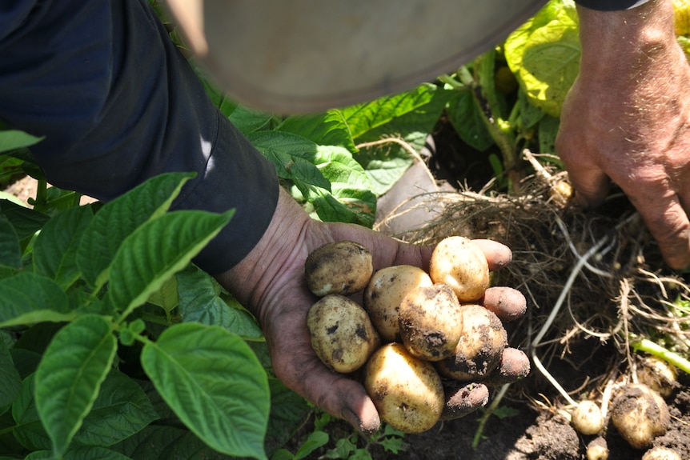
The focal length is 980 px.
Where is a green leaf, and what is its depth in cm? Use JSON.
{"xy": [72, 376], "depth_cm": 47.2}
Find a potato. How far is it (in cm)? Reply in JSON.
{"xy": [403, 389], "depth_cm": 61.5}
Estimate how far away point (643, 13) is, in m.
0.70
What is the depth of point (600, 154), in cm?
75.5
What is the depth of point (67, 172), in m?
0.59
